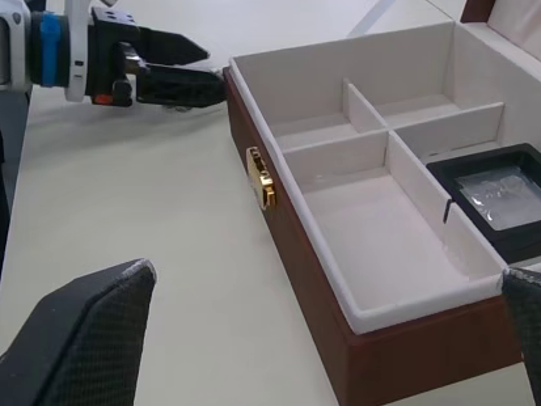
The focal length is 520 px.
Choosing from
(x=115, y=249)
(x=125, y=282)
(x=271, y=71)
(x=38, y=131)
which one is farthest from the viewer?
(x=38, y=131)

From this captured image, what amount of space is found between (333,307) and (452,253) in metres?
0.101

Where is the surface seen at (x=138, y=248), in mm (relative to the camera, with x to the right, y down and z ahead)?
(-74, 26, 288)

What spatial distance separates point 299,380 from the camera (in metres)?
0.216

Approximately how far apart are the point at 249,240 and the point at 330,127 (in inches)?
4.57

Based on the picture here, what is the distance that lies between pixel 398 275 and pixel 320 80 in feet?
0.519

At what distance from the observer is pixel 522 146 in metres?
0.295

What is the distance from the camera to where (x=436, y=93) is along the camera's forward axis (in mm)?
380

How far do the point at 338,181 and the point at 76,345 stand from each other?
255mm

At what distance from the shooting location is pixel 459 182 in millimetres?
285

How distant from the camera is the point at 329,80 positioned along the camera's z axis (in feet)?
1.161

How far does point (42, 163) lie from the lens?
0.363 meters

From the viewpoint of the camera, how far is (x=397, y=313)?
17.4 cm

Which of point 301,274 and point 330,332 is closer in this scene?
point 330,332

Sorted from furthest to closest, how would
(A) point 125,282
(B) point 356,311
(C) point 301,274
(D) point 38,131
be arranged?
(D) point 38,131 → (C) point 301,274 → (B) point 356,311 → (A) point 125,282

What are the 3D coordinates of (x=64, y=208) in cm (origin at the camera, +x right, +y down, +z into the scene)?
(-12.7, 0.4, 32.1)

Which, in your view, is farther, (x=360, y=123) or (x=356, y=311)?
(x=360, y=123)

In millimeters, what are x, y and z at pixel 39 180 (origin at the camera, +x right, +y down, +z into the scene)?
(-153, -15, 346)

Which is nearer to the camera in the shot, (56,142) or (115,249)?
(115,249)

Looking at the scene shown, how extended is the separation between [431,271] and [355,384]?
0.287 feet

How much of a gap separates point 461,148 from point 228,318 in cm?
18.9

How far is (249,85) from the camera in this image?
13.47 inches

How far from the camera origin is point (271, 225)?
0.276 meters
